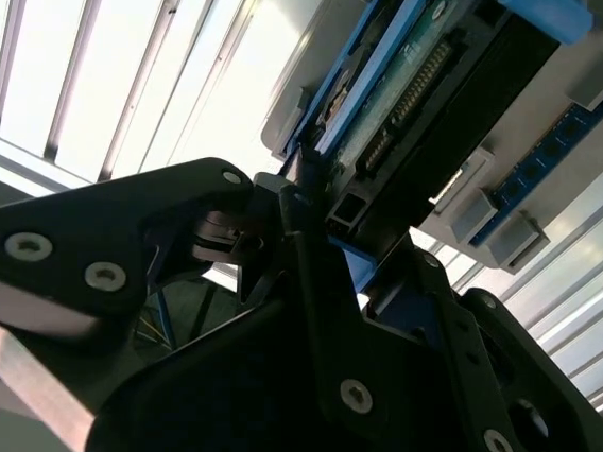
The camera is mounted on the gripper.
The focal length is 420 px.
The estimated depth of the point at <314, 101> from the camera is 22.3 cm.
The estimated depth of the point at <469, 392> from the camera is 7.9 cm.
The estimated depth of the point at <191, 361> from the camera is 6.9 cm.
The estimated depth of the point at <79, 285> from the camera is 6.7 cm.
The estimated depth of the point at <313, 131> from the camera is 19.9 cm.
